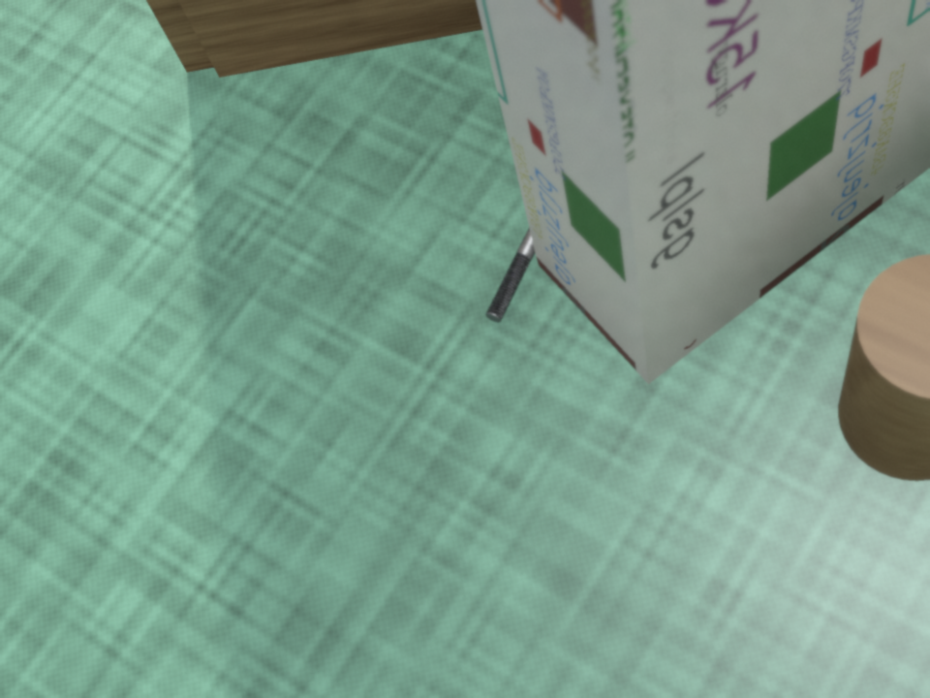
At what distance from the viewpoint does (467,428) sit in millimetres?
296

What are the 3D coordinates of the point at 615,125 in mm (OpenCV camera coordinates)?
(23, -34, 209)

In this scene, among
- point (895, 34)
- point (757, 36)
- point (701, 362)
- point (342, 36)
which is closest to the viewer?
point (757, 36)

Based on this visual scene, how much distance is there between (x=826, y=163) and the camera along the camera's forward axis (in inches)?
10.45

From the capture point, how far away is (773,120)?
9.34 inches

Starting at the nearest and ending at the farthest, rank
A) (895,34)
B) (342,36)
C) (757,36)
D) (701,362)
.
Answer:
(757,36), (895,34), (701,362), (342,36)

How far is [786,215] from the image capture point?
0.892 ft

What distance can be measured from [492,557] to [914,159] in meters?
0.124

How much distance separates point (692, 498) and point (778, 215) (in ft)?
0.197

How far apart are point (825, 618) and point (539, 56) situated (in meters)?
0.125

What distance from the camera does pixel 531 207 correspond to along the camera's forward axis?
282 mm

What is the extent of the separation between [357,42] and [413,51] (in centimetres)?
1.4

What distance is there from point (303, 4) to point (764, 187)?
0.129 metres

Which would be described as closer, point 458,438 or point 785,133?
point 785,133

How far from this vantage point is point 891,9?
234 mm

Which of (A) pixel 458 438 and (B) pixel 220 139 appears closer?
(A) pixel 458 438

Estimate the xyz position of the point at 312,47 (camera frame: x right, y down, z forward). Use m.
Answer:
(-0.038, -0.075, 0.341)

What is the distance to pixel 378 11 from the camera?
0.331 m

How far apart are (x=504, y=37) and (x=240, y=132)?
129mm

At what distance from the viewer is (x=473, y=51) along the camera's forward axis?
1.111ft

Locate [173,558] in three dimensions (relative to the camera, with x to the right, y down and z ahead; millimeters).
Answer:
(-63, 45, 294)

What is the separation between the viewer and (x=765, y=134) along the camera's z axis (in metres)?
0.239
